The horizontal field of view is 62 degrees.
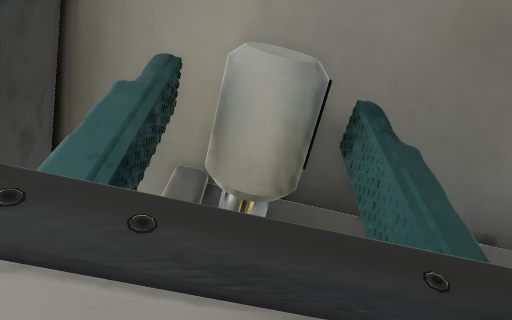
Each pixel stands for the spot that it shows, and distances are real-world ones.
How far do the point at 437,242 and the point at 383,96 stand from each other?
0.581ft

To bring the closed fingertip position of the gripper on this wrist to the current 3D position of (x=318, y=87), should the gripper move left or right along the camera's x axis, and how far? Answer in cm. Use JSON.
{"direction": "right", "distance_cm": 2.0}

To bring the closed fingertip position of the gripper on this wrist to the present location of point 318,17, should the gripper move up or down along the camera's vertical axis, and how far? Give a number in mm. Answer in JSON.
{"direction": "up", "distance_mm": 59}

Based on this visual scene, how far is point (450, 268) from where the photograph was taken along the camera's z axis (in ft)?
0.255

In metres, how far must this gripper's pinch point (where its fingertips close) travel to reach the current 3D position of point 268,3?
0.093

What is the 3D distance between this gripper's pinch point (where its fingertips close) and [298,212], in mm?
77

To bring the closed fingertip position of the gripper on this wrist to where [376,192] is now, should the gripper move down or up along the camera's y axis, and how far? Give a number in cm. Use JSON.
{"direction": "down", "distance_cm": 3.4}

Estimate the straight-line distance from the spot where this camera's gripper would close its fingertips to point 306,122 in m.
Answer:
0.026

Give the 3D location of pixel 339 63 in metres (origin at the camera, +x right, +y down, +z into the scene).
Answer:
(0.051, -0.058, 0.260)

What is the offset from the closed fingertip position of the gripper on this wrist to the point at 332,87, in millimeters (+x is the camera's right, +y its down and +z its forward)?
(44, -21, 82)

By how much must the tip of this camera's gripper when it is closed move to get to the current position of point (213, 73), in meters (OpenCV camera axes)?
(-0.030, -0.029, 0.080)

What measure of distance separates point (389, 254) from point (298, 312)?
0.023 m

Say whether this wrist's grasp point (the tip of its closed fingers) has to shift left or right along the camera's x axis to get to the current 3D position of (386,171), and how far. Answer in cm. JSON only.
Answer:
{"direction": "right", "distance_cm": 3.7}

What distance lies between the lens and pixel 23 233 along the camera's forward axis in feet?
0.201

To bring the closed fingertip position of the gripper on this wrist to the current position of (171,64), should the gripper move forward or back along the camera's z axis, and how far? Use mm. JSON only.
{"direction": "back", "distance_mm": 20}

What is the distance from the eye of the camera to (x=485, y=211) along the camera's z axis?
11.63 inches

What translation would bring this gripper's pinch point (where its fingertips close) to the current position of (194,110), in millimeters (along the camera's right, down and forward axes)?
(-43, -8, 89)

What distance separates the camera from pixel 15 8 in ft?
0.666

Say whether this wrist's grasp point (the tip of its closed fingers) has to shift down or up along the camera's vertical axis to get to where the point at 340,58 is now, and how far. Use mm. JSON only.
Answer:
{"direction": "up", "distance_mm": 37}

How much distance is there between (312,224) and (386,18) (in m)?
0.127
